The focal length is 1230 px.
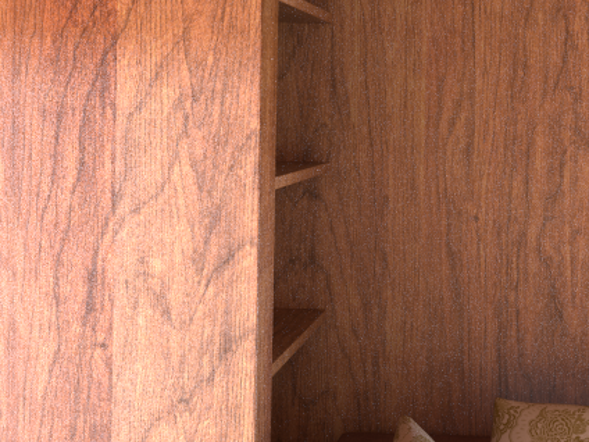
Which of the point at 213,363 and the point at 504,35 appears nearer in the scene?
the point at 213,363

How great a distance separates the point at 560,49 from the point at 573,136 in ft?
0.74

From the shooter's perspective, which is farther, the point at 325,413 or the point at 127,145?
the point at 325,413

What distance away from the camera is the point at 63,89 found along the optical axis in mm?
2404

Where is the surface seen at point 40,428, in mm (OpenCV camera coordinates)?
(-475, 393, 2473)

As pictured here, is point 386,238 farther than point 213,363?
Yes

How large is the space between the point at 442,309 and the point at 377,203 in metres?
0.32

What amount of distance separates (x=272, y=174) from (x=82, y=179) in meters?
0.36

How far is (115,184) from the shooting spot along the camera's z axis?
2.40m

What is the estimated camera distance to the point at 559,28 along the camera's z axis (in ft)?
9.96

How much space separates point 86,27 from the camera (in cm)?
239

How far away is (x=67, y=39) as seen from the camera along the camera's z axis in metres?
2.39

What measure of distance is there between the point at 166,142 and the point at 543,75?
1119 mm

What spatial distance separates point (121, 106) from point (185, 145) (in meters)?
0.14

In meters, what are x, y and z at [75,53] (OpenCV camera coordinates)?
(-0.41, -0.32, 2.39)

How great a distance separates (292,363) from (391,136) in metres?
0.64

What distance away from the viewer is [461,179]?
10.2ft

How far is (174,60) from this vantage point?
2.36 meters

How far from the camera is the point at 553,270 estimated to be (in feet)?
10.2

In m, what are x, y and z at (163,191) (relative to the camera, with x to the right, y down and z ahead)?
(-0.24, -0.06, 2.39)

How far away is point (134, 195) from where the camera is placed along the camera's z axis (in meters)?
2.40
